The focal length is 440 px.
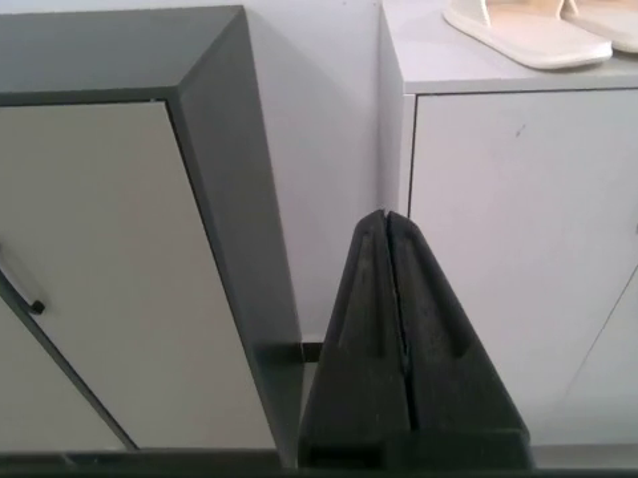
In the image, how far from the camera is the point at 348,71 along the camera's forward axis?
1.633ft

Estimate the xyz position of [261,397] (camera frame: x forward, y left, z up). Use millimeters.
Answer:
(528, 70, -193)

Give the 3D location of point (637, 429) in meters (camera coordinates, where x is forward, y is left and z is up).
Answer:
(0.556, -0.439, -0.264)

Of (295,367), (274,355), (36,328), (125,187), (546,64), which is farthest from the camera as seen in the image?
(295,367)

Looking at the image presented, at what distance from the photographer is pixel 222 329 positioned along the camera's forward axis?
439 millimetres

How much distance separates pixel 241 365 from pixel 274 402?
118mm

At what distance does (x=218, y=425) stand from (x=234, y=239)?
0.302m

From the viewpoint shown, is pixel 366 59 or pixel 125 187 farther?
pixel 366 59

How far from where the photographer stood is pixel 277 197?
0.621 metres

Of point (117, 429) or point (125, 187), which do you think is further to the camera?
point (117, 429)

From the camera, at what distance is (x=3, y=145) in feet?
1.055

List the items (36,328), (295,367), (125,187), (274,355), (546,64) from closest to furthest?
(546,64) → (125,187) → (36,328) → (274,355) → (295,367)

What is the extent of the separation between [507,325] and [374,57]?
324mm

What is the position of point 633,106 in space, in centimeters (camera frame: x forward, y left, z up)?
(27.5, -21.1, 8.9)

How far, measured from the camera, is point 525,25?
0.307 metres

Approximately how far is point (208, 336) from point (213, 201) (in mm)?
165

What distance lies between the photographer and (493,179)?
0.313 m

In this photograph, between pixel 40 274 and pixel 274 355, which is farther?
pixel 274 355

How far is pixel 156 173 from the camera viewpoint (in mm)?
325

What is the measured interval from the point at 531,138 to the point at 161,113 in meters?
0.252

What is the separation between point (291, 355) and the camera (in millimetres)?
710

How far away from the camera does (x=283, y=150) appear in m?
0.573

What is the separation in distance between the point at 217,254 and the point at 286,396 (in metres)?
0.366
